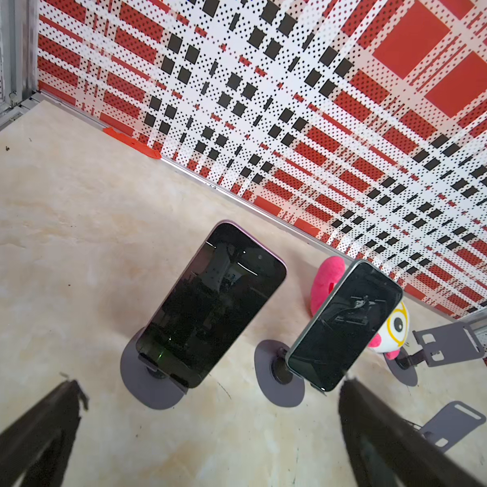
lateral offset of the stand at (281,384) from the gripper fingers in mm? Roughly 101 mm right.
If the jaws kept going straight ahead, would they pass within 20 mm of the phone at (234,272)? no
Going 50 mm along the direction the fingers point: short of the phone at (234,272) still? yes
After going 300 mm forward, am I still short of the stand at (281,384)? no
